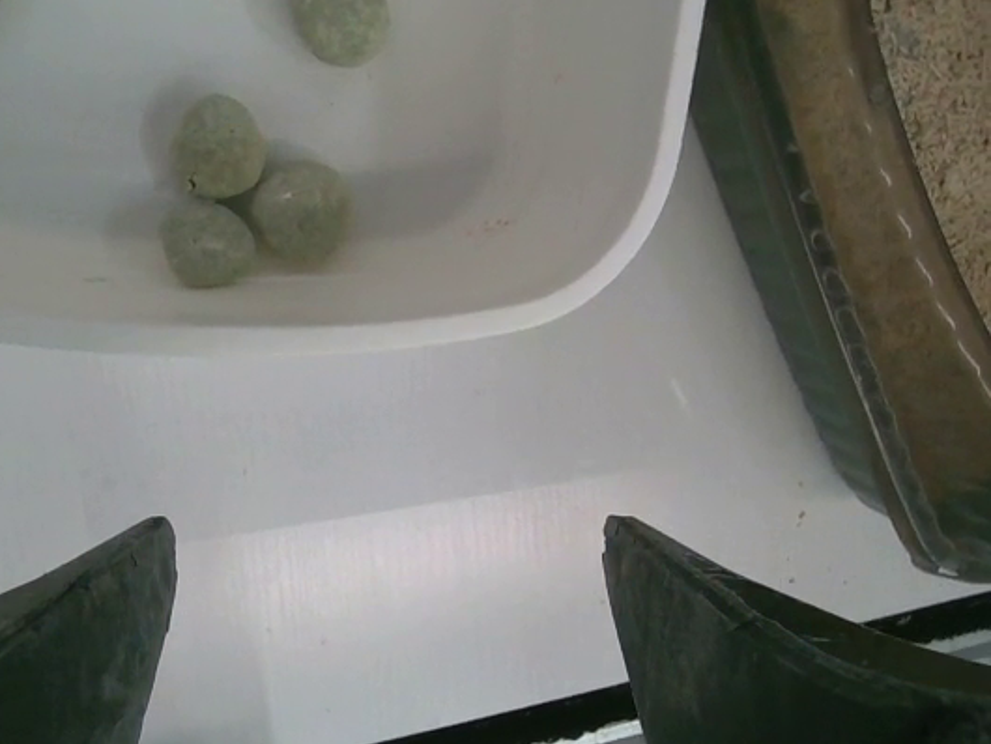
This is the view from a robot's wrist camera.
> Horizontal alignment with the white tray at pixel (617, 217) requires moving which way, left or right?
right
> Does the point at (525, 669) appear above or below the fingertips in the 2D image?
below
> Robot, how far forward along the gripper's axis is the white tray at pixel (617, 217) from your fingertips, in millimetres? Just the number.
117
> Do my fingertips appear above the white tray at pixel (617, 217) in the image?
no
